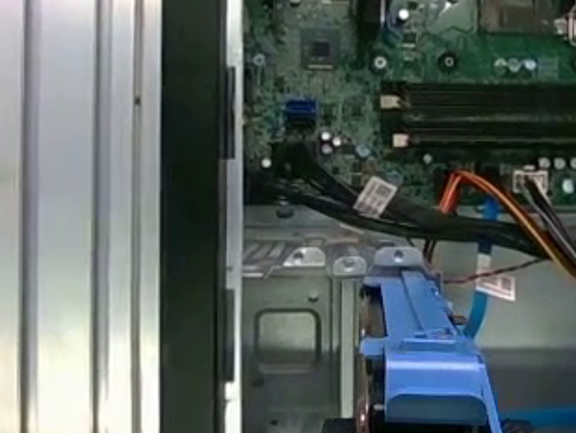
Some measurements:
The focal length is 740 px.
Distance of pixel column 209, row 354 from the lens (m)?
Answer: 0.254 m
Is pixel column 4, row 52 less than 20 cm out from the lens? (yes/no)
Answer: No
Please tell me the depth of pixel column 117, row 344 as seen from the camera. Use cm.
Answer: 43.1 cm
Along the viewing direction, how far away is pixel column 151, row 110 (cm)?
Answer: 42.6 cm
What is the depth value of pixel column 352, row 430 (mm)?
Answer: 152 mm
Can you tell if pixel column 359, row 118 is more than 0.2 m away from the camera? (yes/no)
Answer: Yes
